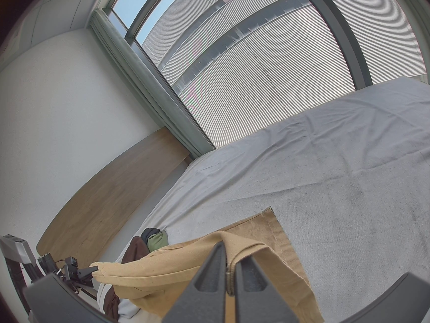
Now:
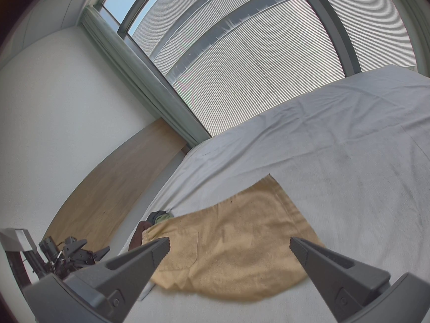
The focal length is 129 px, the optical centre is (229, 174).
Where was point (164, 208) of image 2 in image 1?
[159, 225]
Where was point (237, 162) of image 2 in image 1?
[236, 184]
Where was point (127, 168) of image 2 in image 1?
[127, 177]
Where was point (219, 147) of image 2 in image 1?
[221, 162]
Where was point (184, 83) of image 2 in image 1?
[191, 93]
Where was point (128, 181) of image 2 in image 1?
[127, 191]
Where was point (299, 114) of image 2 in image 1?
[307, 131]
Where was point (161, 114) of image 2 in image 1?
[165, 124]
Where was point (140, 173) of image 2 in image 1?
[139, 184]
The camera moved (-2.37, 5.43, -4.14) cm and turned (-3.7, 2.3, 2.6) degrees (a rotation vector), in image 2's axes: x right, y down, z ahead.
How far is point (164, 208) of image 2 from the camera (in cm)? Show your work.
Same point in image 1: (159, 225)
Lens distortion: too large to triangulate
Depth ≈ 64.1 cm
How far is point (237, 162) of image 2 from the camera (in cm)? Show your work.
Same point in image 1: (236, 184)
Lens distortion: small
Corrected for the turn = (236, 184) rotated by (3.7, -2.3, -2.6) degrees = (231, 175)
Shift in y = 175 − 162 = 13 px
Pixels from centre = 175 − 174 = 1 px
Depth = (focal length × move down − pixels from centre × move ahead) ÷ shift = (129 × 5.43 − 1 × (-4.14)) ÷ 13 = (700.47 − (-4.14)) ÷ 13 = 704.61 ÷ 13 = 54.2 cm
